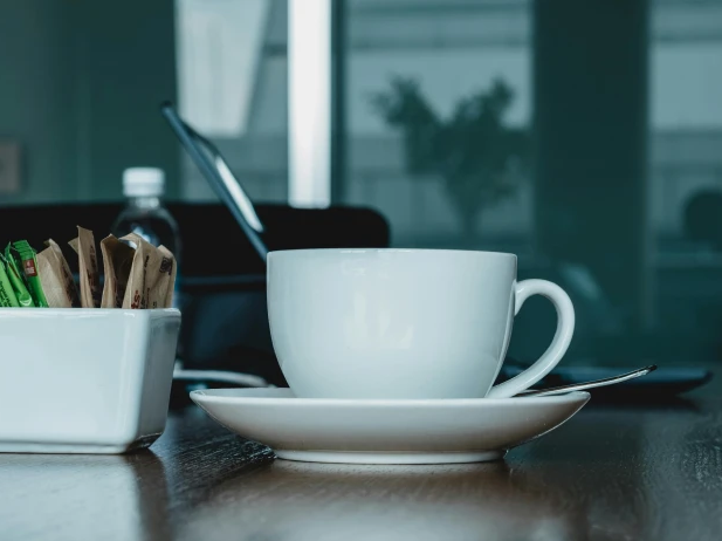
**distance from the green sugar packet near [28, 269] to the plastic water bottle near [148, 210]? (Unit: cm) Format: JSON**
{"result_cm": 55}

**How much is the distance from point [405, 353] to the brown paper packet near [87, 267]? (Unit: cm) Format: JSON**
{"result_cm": 13}

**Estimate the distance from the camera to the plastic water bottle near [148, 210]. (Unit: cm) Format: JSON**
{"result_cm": 124}

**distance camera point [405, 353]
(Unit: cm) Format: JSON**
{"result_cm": 67}

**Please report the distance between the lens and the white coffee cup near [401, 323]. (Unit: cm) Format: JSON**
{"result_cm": 67}

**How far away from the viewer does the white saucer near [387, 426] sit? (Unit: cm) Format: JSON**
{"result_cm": 63}

